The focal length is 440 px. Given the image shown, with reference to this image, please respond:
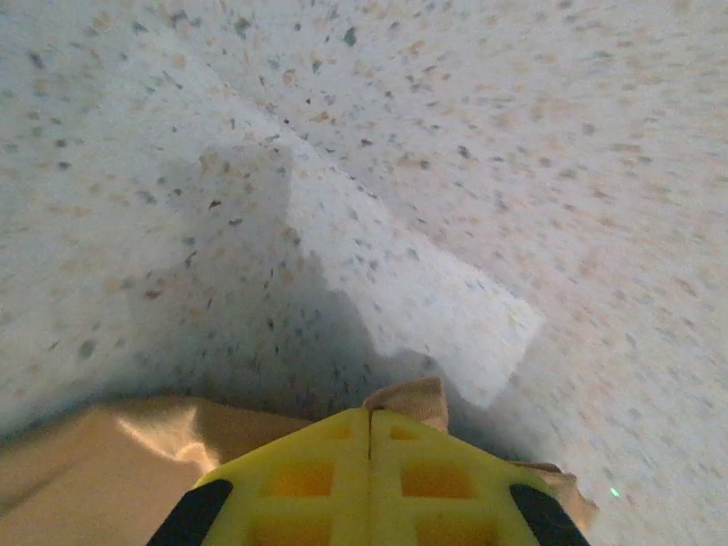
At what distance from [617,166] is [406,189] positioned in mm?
75

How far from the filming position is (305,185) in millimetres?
119

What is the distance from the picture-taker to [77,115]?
10.2 centimetres

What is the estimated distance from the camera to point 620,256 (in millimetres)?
152

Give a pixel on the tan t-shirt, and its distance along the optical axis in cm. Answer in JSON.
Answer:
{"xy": [412, 398], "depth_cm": 10.7}

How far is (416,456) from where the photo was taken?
0.07 m

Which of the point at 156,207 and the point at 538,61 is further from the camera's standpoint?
the point at 538,61

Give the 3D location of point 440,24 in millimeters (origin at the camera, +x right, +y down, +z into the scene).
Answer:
(21, -68, 121)

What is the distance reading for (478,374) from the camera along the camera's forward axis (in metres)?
0.14

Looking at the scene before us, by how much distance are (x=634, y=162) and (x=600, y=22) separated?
4.5cm

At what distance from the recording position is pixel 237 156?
113 millimetres

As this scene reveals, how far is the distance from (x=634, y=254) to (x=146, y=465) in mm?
167

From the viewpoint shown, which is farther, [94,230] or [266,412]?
[266,412]

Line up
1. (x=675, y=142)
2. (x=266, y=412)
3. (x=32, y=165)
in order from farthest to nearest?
1. (x=675, y=142)
2. (x=266, y=412)
3. (x=32, y=165)

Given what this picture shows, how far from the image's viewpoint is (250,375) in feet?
0.41

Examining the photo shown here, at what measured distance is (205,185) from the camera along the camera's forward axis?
112 mm

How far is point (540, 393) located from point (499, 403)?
0.054 ft

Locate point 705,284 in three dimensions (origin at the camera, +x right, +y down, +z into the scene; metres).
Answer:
(0.129, 0.005, 0.166)
